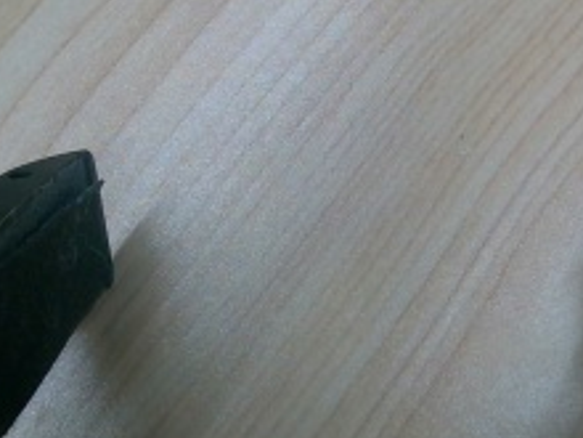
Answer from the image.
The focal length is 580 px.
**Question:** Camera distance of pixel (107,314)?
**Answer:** About 97 mm.

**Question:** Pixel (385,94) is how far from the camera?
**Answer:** About 106 mm.

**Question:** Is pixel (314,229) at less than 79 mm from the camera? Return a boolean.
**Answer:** False

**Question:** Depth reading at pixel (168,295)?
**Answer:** About 97 mm.

